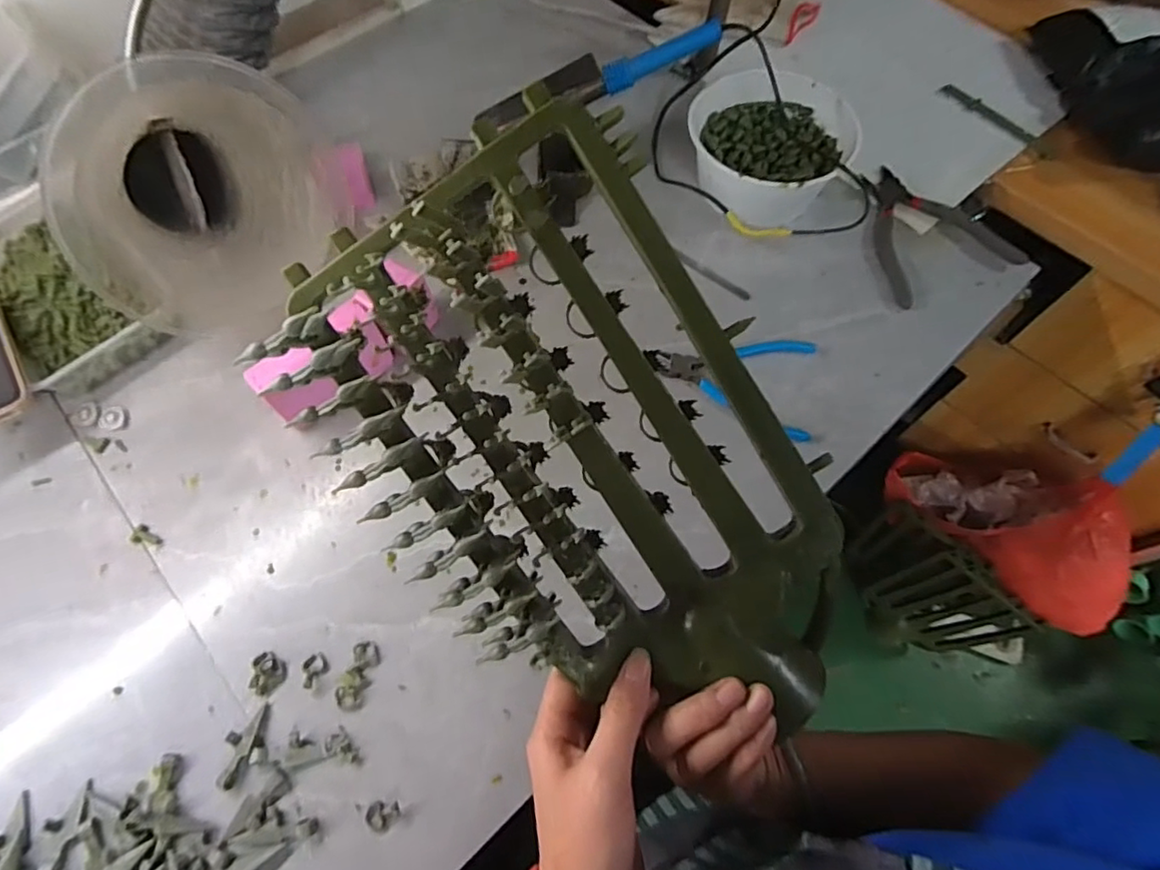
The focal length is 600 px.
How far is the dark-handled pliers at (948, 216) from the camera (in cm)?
62.3
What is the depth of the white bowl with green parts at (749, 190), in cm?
62.9
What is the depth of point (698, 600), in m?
0.29
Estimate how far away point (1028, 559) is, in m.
0.77
